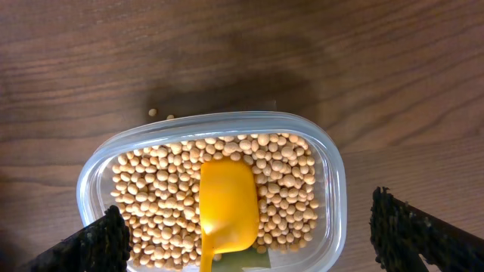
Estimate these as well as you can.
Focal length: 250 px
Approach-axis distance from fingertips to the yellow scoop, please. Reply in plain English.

In the gripper's forward direction, the gap from the tips to the yellow scoop measures 5.0 centimetres.

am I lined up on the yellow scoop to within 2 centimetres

no

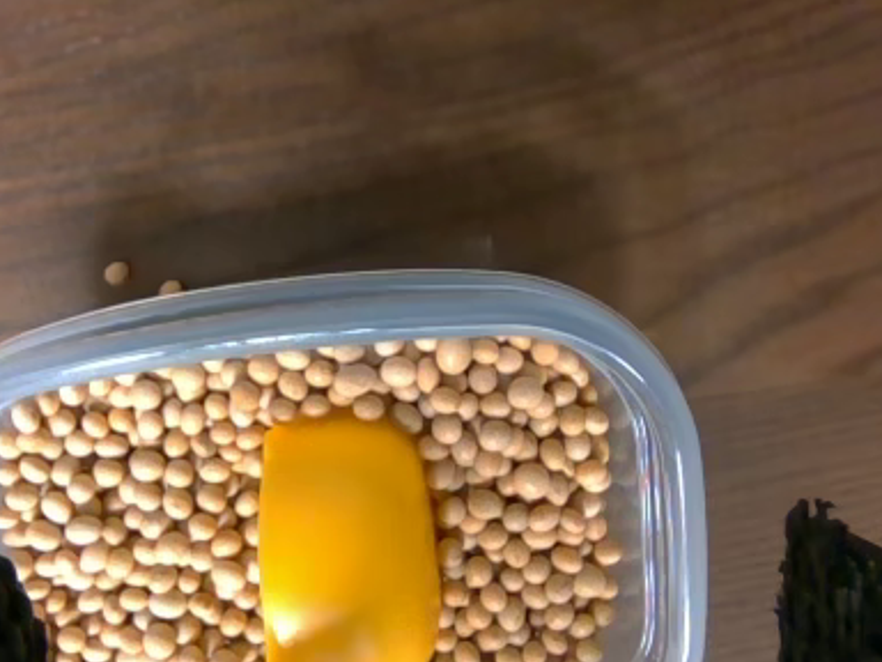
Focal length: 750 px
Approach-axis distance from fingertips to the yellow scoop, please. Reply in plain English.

In the gripper's forward direction, the gap from the tips to the yellow scoop measures 4.6 centimetres.

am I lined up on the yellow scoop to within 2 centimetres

no

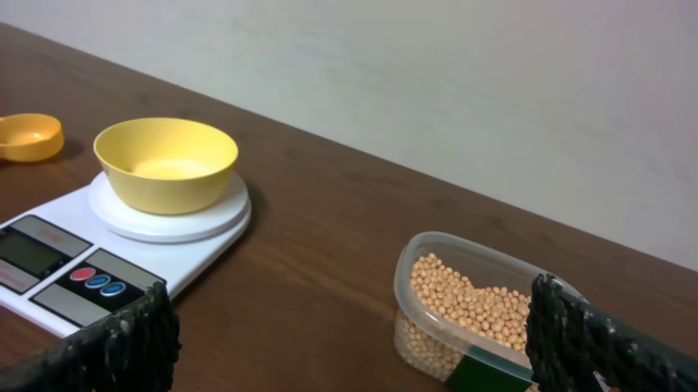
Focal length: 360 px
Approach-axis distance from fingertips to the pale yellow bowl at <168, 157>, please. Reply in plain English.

In the gripper's forward direction, the gap from the tips to the pale yellow bowl at <168, 157> measures 26.7 centimetres.

